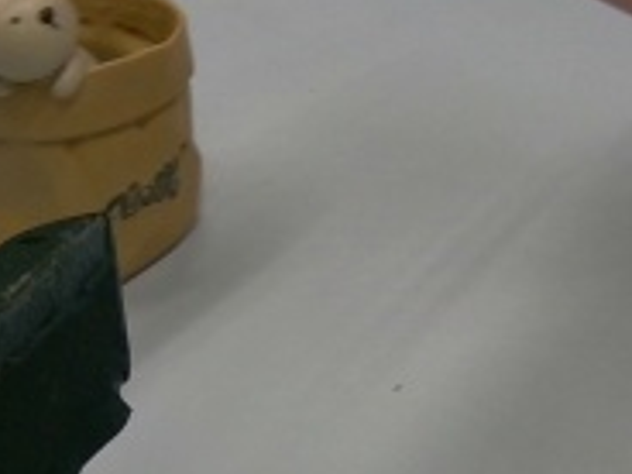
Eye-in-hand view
Operator: Between the point at column 255, row 231 and the small tan pot at column 73, row 132, what's closest to the camera? (Use NOT_FOUND if it's out of view.)
Robot: the small tan pot at column 73, row 132
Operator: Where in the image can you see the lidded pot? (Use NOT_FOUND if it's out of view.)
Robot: NOT_FOUND
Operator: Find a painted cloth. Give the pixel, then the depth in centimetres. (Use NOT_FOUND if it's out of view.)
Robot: NOT_FOUND
